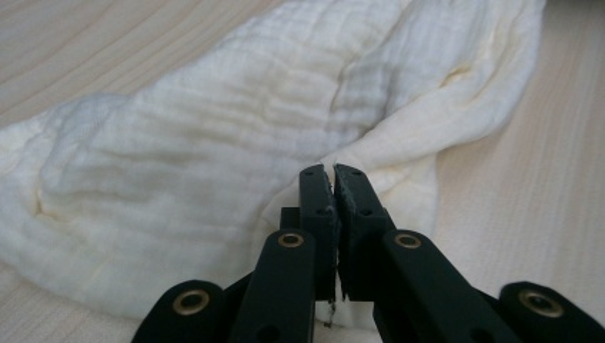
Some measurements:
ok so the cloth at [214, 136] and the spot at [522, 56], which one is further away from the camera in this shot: spot at [522, 56]
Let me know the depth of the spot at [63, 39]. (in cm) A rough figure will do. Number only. 15
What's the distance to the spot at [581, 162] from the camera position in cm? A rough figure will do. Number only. 15
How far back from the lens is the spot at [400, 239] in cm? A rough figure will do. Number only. 7
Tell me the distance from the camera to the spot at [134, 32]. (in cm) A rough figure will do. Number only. 16
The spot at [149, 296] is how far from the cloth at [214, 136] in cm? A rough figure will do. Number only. 6
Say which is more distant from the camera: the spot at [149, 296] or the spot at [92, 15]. spot at [92, 15]
